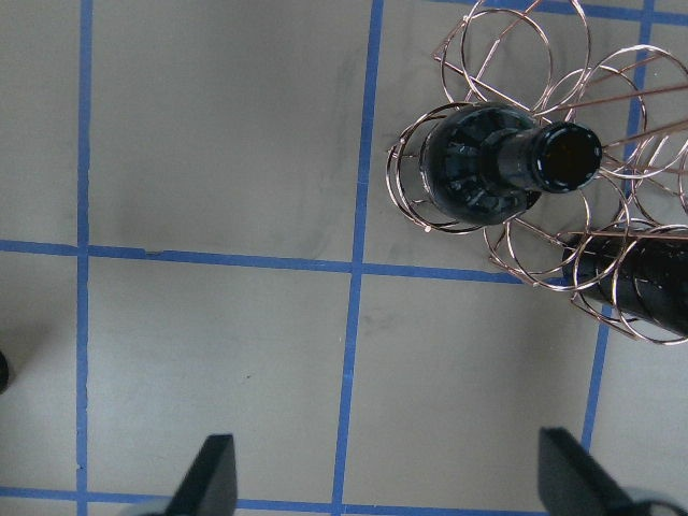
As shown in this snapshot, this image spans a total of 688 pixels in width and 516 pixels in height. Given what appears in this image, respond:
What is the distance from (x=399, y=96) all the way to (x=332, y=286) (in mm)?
178

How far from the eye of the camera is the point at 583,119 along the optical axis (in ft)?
1.44

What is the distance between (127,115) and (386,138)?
22.4 cm

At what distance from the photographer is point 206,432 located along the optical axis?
1.543 ft

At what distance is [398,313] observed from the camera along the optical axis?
46.0 cm

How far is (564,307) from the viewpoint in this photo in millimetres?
465

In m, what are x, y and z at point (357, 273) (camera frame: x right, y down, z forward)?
(0.006, 0.017, 0.454)

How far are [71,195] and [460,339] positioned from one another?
0.37m

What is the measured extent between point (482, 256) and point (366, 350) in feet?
0.45

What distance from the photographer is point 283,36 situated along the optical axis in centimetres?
42.2

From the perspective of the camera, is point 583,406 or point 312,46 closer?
point 312,46

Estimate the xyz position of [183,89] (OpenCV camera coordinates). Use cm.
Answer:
(-14.3, -14.1, 42.5)

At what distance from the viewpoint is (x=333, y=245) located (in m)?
0.45

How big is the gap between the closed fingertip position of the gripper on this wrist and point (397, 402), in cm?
32.5

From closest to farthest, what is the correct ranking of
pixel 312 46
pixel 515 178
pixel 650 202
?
1. pixel 515 178
2. pixel 312 46
3. pixel 650 202

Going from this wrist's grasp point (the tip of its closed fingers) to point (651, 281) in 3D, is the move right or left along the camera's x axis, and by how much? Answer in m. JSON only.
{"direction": "right", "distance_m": 0.186}

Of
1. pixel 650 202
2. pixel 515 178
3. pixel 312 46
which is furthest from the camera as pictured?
pixel 650 202

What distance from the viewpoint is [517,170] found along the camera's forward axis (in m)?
0.21

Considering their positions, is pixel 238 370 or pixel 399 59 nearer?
pixel 399 59

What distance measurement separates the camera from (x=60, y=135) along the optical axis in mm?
427

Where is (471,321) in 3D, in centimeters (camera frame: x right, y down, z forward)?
(11.3, 6.3, 46.4)

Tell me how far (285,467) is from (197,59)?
14.98 inches

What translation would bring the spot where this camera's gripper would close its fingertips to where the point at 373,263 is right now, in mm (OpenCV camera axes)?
(10, -52, 293)

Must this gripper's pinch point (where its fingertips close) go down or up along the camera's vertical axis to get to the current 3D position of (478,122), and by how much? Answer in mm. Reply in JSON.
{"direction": "up", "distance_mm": 131}

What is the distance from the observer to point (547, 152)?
19.0 centimetres

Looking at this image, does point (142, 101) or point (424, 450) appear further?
point (424, 450)

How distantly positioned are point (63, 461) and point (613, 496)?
50.9 centimetres
